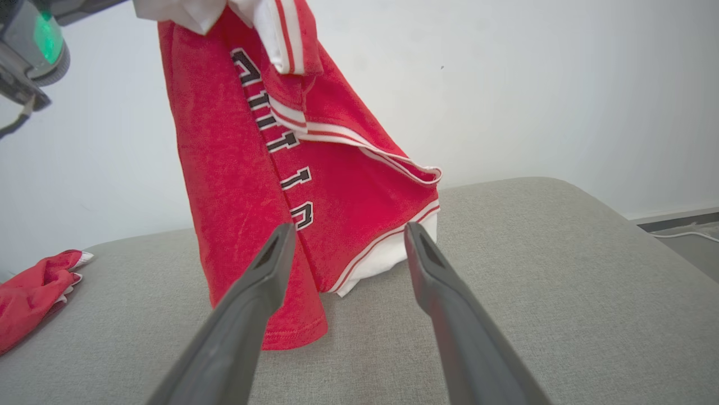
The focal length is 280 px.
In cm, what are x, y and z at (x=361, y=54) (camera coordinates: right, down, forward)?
(0.6, -29.7, 55.4)

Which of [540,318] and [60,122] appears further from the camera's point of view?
[60,122]

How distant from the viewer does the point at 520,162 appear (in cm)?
66.6

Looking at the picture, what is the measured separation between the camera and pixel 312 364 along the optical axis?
26.7cm

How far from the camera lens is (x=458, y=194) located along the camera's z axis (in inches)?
19.60

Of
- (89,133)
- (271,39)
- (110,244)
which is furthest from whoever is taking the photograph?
(89,133)

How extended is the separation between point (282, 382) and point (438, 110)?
56.7 centimetres

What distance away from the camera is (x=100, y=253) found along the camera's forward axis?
20.72 inches

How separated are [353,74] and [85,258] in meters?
0.627

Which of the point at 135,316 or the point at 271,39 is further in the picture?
the point at 135,316

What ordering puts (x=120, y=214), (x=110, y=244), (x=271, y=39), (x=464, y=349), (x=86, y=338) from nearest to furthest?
(x=464, y=349) → (x=271, y=39) → (x=86, y=338) → (x=110, y=244) → (x=120, y=214)

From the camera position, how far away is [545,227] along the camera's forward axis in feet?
1.276

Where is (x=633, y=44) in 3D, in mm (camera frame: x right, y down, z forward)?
(581, -331, 547)

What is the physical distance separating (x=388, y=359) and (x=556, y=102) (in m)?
0.650

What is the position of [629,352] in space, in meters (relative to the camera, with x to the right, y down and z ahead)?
(0.246, 0.138, 0.236)

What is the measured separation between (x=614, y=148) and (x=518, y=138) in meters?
0.257

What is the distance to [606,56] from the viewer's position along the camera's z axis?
0.557m

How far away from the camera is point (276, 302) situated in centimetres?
8.4

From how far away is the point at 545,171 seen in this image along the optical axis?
679 millimetres

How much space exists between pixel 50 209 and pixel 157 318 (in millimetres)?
712

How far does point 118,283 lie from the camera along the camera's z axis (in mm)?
419

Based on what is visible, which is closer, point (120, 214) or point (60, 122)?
point (60, 122)

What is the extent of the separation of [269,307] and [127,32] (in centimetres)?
72.3
